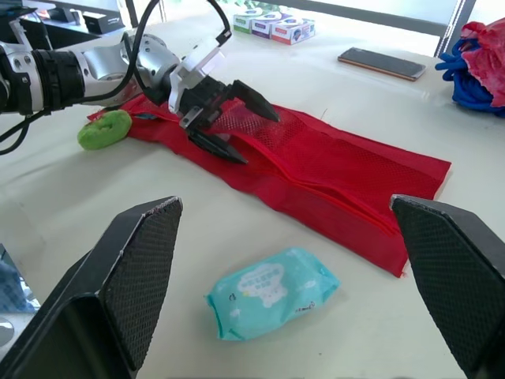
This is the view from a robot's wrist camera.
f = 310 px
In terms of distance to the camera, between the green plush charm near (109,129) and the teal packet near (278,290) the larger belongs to the green plush charm.
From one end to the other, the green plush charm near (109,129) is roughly 7.4 cm.
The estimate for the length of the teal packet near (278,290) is 9.4 cm.
